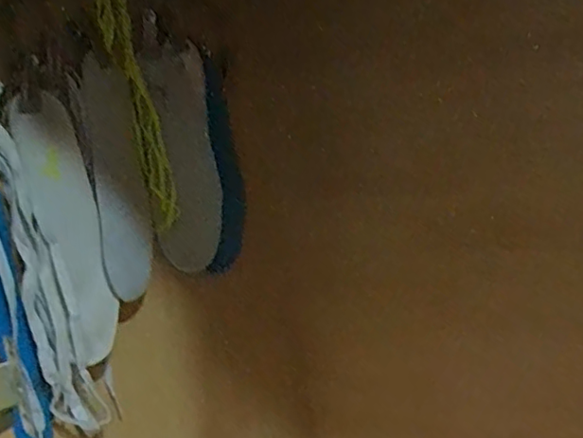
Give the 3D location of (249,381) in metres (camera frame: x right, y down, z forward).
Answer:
(-0.054, 0.209, 0.776)

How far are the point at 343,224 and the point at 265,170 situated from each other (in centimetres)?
14.1

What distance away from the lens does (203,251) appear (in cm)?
71.4

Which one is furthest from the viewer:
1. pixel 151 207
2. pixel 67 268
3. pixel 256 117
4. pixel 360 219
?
pixel 360 219

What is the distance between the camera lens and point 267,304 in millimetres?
796

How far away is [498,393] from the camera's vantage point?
0.90 meters

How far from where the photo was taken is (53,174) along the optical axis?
0.55 metres

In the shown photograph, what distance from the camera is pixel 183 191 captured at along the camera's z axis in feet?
2.24

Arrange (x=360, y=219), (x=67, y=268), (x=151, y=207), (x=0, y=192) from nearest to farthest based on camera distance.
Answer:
(x=0, y=192) → (x=67, y=268) → (x=151, y=207) → (x=360, y=219)

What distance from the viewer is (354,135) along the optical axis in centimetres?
81.6

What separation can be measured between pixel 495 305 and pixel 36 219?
0.64m

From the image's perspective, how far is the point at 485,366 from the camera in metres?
0.90

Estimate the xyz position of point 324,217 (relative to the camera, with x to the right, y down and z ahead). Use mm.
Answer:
(45, -2, 824)

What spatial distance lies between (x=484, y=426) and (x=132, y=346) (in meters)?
0.55

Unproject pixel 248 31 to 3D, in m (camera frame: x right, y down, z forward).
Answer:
(-0.052, -0.224, 0.721)

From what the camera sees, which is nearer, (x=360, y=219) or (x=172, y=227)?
(x=172, y=227)

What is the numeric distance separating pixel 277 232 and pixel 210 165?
145 millimetres

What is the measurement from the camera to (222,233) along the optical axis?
731 mm

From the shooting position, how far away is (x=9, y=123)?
523 mm

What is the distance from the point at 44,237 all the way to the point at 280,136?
33.6 cm

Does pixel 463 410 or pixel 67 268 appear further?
pixel 463 410

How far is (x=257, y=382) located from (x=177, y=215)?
0.840ft

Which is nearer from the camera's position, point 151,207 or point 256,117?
point 151,207
